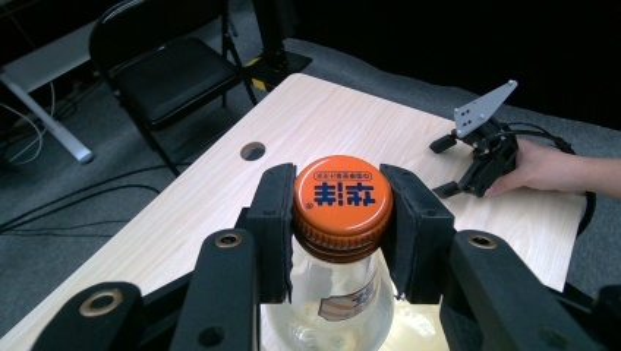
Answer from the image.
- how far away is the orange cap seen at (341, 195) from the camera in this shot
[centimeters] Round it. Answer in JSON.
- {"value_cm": 9}
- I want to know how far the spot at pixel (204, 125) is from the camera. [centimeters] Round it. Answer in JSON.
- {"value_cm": 160}
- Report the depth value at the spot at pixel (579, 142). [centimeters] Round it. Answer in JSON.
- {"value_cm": 122}
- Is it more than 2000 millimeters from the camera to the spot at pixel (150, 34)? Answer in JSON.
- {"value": false}
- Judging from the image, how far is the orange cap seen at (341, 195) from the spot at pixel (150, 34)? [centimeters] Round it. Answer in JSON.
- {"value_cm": 103}
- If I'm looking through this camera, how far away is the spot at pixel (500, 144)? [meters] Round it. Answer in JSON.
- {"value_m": 0.42}
